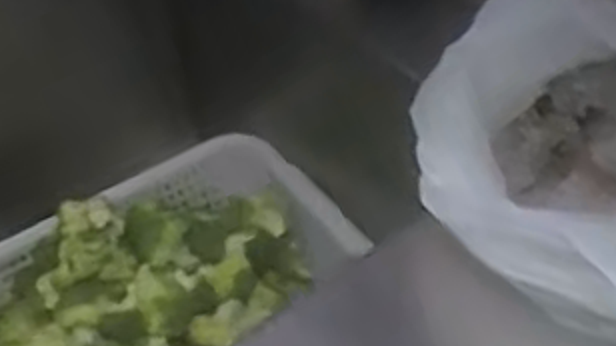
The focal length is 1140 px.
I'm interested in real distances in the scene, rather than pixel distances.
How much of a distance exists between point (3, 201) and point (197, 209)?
314 mm

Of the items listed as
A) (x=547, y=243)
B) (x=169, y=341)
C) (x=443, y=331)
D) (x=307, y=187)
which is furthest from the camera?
(x=307, y=187)

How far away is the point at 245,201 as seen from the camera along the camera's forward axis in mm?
1279

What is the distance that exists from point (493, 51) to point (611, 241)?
18.0 cm

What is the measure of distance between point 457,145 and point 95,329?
0.483 metres

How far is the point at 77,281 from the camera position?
1.141m

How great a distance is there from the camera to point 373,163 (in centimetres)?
146.8

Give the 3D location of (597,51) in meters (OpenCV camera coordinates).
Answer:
(0.194, -0.082, 0.765)

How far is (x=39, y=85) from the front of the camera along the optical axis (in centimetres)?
127.7

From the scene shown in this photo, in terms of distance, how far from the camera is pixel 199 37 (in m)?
1.344

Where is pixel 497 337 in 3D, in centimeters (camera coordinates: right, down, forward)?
(12.3, 10.7, 74.0)

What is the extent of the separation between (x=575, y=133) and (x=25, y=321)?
595 millimetres

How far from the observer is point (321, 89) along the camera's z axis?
1398mm

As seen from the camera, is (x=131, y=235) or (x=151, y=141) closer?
(x=131, y=235)

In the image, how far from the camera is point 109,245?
45.81 inches

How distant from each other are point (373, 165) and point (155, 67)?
0.308 m

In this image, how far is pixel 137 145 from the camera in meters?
1.412

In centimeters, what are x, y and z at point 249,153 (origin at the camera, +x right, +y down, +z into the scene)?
(-6.5, -2.2, 126.5)

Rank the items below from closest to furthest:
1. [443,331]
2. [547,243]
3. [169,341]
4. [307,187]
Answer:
[547,243] → [443,331] → [169,341] → [307,187]

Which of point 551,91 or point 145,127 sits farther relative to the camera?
point 145,127

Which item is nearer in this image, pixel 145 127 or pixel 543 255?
pixel 543 255

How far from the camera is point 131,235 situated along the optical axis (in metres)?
1.199

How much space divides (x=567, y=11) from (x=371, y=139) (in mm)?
689
